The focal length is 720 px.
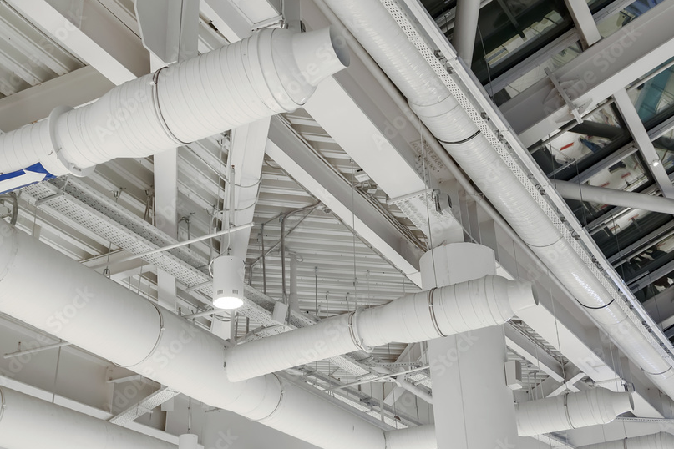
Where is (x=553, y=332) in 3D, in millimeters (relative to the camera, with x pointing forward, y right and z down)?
(10455, 3192, 1596)

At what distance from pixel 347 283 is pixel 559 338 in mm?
3596

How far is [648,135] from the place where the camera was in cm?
898

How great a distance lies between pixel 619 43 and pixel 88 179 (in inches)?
238

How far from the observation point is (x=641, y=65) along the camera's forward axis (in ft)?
23.1

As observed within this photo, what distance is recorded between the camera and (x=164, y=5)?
424 cm

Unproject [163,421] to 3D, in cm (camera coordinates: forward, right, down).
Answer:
(1423, -342, 388)

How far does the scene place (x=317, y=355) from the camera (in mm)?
7077

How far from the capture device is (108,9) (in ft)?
19.3

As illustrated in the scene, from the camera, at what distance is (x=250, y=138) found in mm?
6686

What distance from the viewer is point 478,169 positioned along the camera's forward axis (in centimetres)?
687

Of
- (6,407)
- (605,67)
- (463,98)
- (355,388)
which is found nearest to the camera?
(463,98)

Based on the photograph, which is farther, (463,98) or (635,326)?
(635,326)

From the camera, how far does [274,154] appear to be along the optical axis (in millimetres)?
7461

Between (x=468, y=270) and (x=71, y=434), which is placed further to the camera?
(x=71, y=434)

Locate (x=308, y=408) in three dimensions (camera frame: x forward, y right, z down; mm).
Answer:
(9644, -381, 2480)

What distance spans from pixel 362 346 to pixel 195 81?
3700mm

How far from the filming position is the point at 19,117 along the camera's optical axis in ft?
23.3

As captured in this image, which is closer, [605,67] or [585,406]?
[605,67]

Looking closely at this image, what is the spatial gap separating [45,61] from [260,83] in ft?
14.2

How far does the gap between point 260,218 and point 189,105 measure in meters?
6.87

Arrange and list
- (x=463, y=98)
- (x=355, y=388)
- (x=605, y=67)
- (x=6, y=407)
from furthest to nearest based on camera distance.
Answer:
1. (x=355, y=388)
2. (x=6, y=407)
3. (x=605, y=67)
4. (x=463, y=98)

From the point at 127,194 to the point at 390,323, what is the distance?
404 centimetres
